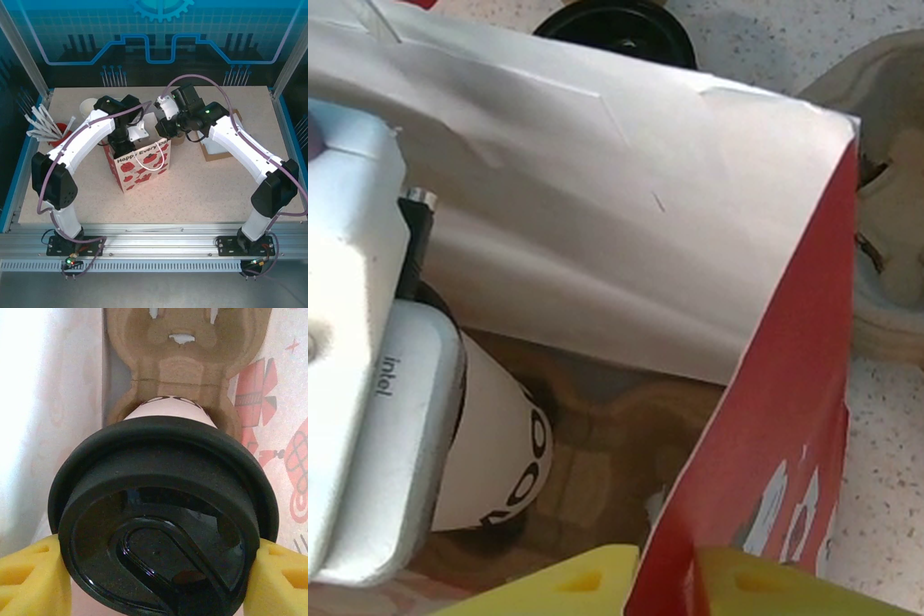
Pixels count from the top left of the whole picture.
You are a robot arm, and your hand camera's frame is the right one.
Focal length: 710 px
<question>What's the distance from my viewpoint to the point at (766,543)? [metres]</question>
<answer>0.131 m.</answer>
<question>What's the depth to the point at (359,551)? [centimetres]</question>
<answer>9.8 cm.</answer>
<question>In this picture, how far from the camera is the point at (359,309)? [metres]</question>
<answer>0.095 m.</answer>
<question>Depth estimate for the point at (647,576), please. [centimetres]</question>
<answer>7.3 cm.</answer>
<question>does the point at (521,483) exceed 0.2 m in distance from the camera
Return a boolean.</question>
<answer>True</answer>
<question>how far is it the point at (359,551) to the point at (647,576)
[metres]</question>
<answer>0.046 m.</answer>
